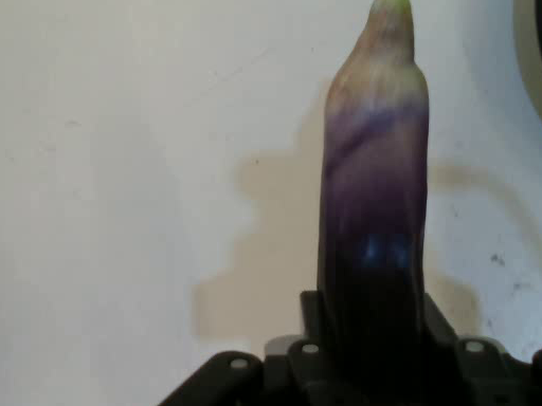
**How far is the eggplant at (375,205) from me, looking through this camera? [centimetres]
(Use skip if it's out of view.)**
15.4 cm.

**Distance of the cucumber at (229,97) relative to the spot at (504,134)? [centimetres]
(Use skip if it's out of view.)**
skip

